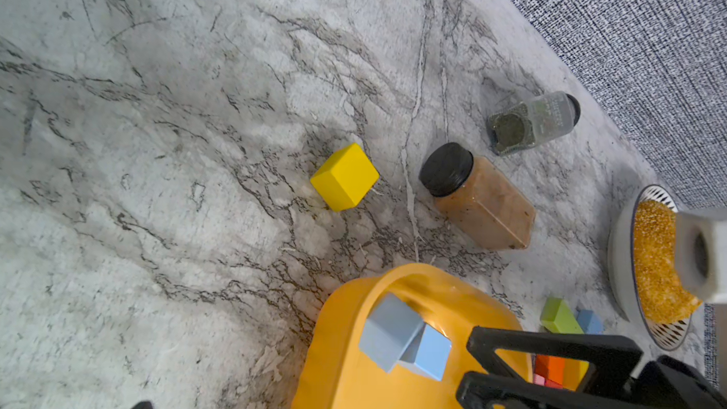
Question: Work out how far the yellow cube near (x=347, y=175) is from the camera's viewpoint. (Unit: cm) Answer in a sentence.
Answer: The range from the camera to the yellow cube near (x=347, y=175) is 22.5 cm.

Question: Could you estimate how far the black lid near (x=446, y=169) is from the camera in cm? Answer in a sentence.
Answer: The range from the camera to the black lid near (x=446, y=169) is 26.9 cm.

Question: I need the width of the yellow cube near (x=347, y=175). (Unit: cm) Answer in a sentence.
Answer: Width-wise, the yellow cube near (x=347, y=175) comes in at 3.9 cm.

